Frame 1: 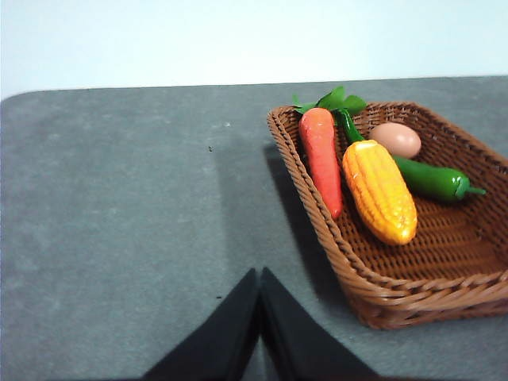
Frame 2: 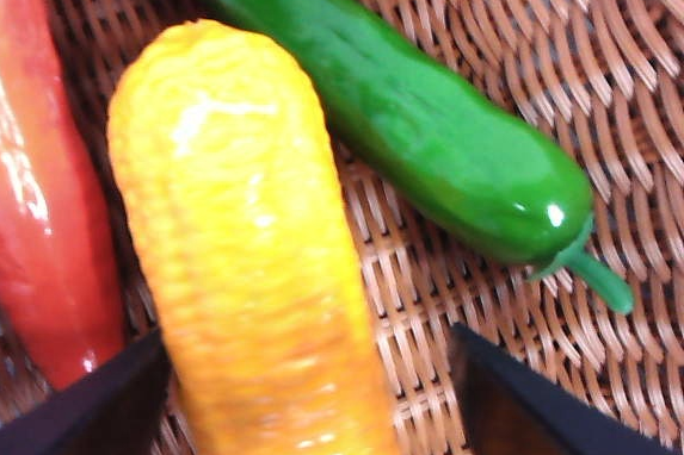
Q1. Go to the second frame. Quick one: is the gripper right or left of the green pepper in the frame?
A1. left

